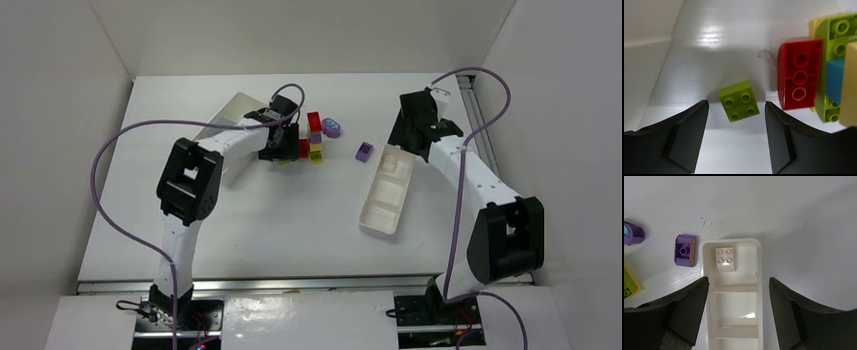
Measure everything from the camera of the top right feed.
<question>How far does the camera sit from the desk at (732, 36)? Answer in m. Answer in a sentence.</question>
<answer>The desk at (732, 36) lies at roughly 0.130 meters from the camera.</answer>
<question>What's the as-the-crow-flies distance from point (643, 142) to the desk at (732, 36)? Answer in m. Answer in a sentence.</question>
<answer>distance from point (643, 142) to the desk at (732, 36) is roughly 0.107 meters</answer>
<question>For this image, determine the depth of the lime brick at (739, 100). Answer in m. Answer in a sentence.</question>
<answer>Measured from the camera, the lime brick at (739, 100) is 0.135 meters away.</answer>
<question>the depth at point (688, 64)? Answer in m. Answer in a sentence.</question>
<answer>From the lens, point (688, 64) is about 0.138 meters away.</answer>
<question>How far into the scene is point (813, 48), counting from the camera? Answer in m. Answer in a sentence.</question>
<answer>In this image, the depth of point (813, 48) is roughly 0.117 meters.</answer>
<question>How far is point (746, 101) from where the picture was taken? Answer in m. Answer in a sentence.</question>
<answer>Measured from the camera, point (746, 101) is 0.133 meters away.</answer>
